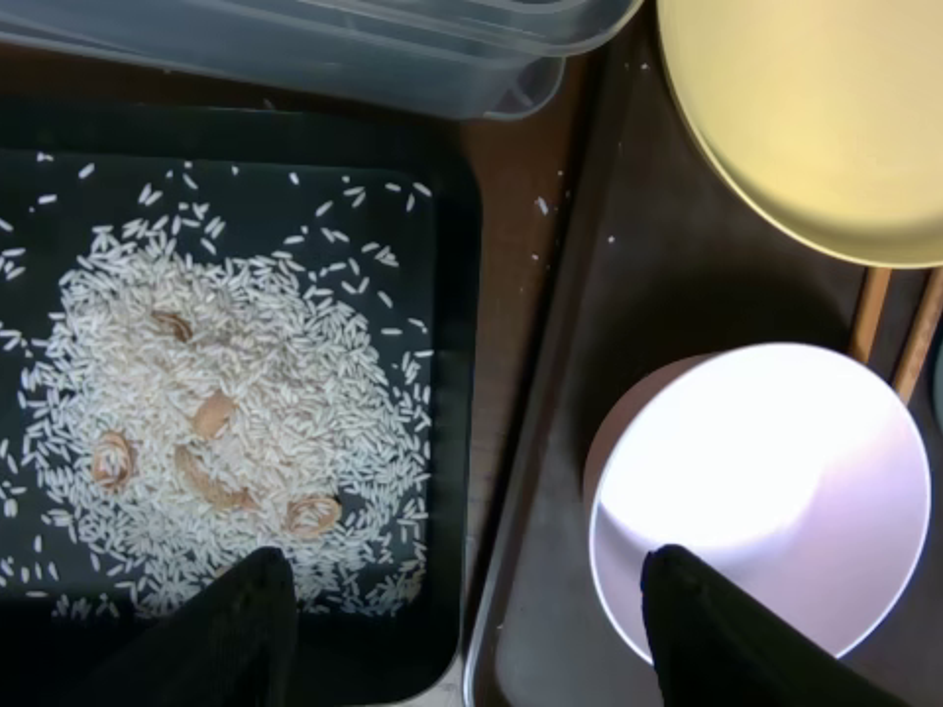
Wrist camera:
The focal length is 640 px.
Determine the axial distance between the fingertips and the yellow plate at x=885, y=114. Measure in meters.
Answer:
0.18 m
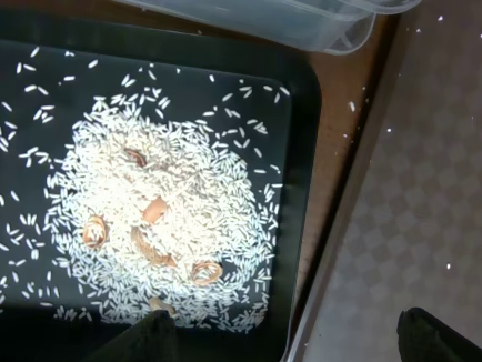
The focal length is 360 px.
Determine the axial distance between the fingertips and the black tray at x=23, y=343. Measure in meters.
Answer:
0.09 m
